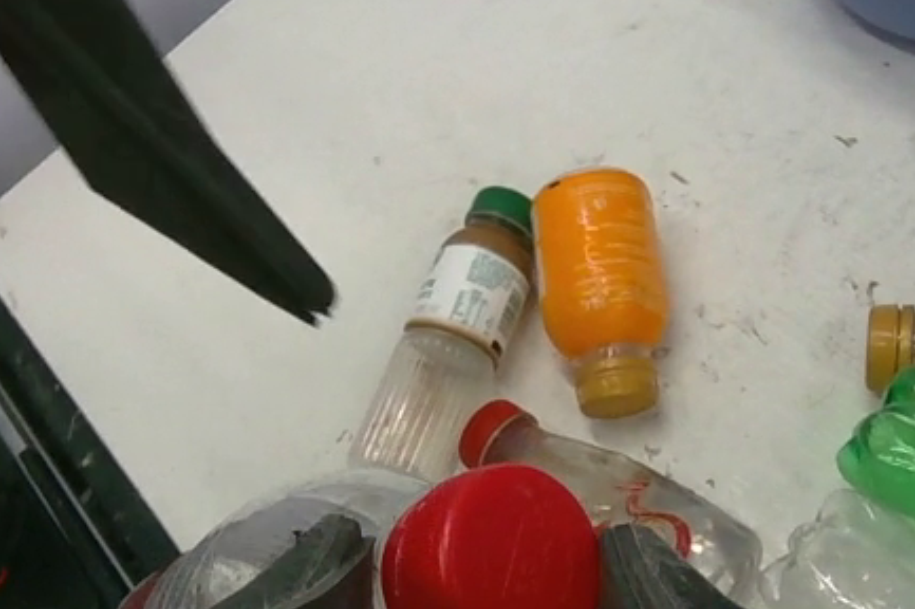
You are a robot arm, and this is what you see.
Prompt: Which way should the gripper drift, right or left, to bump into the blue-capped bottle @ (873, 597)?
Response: Right

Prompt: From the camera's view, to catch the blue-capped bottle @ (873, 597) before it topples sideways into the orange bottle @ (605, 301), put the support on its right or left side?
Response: Left

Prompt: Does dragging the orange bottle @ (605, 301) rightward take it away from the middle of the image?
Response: Yes

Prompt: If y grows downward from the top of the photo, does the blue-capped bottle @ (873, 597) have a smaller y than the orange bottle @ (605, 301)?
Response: No

